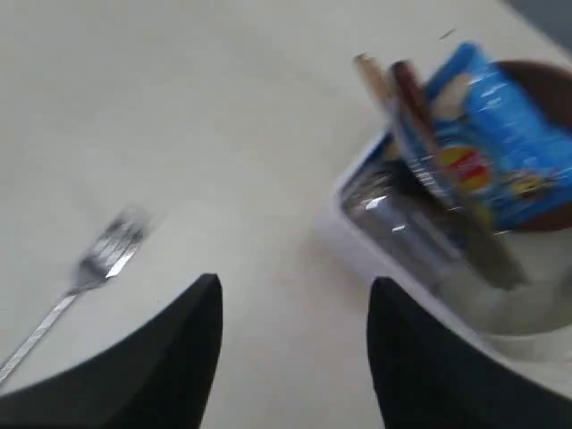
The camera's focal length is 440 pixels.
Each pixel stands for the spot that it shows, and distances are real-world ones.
Question: Judging from the image, how far is pixel (290,182) from pixel (501,296)? Tell me briefly.
Answer: roughly 20.0 centimetres

Question: Give me the depth of the basket near (357,242). Tell me briefly.
Answer: 28.9 centimetres from the camera.

Question: From where this photo was taken, how far away is pixel (308,146)? Tell me briefly.
Answer: Around 37.6 centimetres.

Question: Need depth of pixel (501,296) from the camera. Answer in a sentence.
Answer: The depth is 37.0 centimetres.

Question: How far does pixel (505,264) lie from the point of view of this shot? Tell me briefly.
Answer: Looks like 35.7 centimetres.

Question: From the camera, how far is pixel (290,182)? Tell me briefly.
Answer: Roughly 36.6 centimetres.

